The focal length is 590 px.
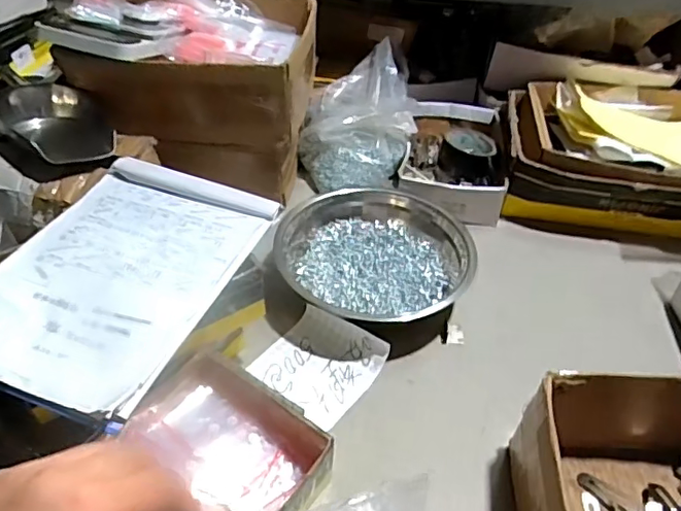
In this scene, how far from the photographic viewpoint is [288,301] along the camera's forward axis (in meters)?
0.751

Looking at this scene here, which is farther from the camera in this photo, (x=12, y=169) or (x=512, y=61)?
(x=512, y=61)

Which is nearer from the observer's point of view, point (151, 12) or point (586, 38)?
point (151, 12)

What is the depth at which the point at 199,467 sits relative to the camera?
538 millimetres

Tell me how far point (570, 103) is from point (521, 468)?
0.565m

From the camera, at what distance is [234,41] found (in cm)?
84.6

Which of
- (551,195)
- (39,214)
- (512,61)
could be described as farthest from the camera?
(512,61)

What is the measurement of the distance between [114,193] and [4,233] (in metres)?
0.163

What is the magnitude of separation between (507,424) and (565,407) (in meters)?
0.104

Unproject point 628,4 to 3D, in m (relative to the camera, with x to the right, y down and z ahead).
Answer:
(0.441, -0.385, 0.926)

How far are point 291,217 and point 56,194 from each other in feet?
0.948

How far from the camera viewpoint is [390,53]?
943 millimetres

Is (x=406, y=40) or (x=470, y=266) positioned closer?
(x=470, y=266)

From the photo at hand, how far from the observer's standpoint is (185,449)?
54.9cm

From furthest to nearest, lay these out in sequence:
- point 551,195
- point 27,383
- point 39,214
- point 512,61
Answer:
point 512,61 → point 551,195 → point 39,214 → point 27,383

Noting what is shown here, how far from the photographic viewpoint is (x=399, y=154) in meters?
0.934

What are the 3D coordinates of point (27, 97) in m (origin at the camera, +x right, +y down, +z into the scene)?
(-0.422, -0.213, 0.765)

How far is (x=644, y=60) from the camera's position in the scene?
0.964m

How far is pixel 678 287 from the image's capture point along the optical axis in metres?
0.793

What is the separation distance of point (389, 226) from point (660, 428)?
41.5 centimetres

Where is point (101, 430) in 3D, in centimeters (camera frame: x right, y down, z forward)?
(-18.8, 13.7, 44.9)

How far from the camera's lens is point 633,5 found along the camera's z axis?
0.926 m

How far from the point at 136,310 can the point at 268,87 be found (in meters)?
0.363
